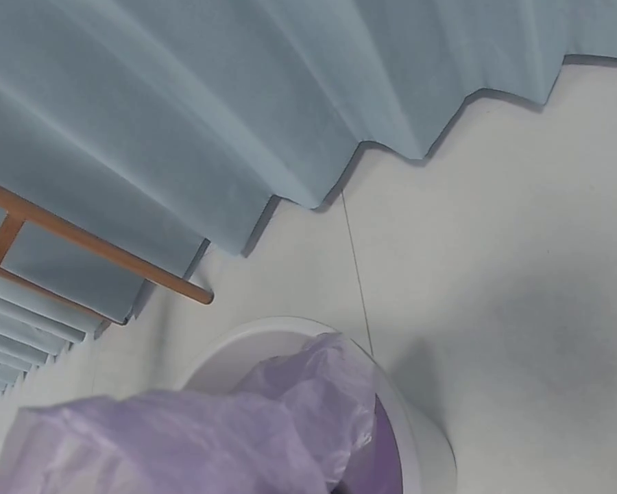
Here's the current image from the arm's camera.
Input: Tell me the distance from the viewpoint to the spot at (287, 163).
Output: 52.8 cm
Input: i need the depth for the spot at (20, 162)
Output: 48.9 cm
Input: Which has the larger distance to the camera, the spot at (591, 263) or the spot at (456, 76)?
Output: the spot at (456, 76)
Input: Is the spot at (302, 171) nearer the camera than the spot at (522, 411) is?
Output: no
